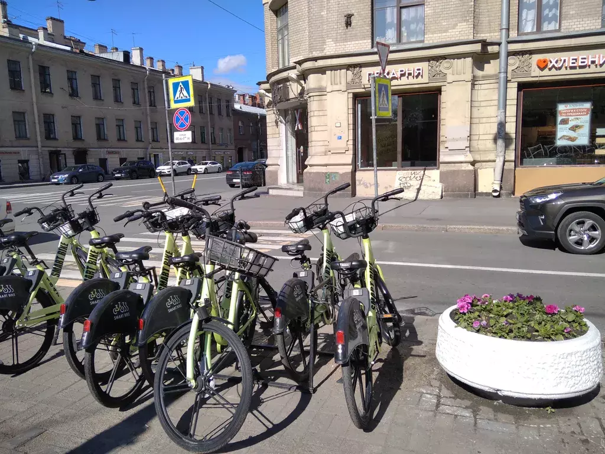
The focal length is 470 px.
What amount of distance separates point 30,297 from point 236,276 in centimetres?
210

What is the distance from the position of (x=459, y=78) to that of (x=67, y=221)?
45.1 ft

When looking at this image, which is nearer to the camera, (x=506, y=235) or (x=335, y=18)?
(x=506, y=235)

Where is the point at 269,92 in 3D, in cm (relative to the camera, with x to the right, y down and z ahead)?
(-152, -624, 2194)

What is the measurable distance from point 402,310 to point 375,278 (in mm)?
1590

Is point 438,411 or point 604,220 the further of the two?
point 604,220

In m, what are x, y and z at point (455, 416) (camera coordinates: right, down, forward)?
(1.05, 1.30, 3.25)

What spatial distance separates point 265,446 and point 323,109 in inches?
599

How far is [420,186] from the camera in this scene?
16.3m

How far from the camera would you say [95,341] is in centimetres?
329

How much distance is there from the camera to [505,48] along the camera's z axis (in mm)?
14766

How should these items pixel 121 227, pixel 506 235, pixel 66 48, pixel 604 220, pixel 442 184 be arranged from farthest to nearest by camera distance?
pixel 66 48
pixel 442 184
pixel 121 227
pixel 506 235
pixel 604 220

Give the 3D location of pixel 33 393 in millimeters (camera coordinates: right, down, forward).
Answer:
(-2185, 1350, 3838)

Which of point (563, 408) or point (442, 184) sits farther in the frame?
point (442, 184)

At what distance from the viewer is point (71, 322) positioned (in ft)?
12.0

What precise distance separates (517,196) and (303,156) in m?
8.73

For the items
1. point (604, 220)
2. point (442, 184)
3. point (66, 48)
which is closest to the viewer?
point (604, 220)

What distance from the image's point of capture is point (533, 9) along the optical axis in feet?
49.9

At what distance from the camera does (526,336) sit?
3.26 metres

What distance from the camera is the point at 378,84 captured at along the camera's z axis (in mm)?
11977

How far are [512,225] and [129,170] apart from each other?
35387 mm

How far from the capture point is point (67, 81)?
41312 millimetres

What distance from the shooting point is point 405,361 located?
4.14 m
